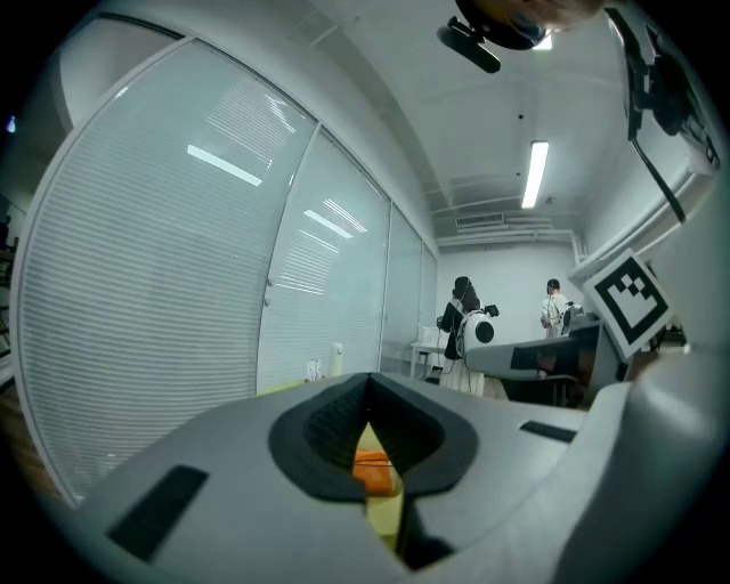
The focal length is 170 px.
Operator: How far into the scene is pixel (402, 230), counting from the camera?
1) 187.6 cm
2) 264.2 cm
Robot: 1
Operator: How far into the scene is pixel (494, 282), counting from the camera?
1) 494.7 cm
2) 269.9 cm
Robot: 2
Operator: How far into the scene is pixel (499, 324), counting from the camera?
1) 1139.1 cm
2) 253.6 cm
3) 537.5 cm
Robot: 2
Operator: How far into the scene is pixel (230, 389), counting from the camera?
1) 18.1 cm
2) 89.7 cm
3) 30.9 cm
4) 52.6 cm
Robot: 4
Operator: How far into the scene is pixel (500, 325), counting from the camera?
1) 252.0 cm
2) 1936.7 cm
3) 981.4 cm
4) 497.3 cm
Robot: 1
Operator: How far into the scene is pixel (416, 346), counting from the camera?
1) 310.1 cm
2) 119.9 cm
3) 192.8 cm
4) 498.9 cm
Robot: 3
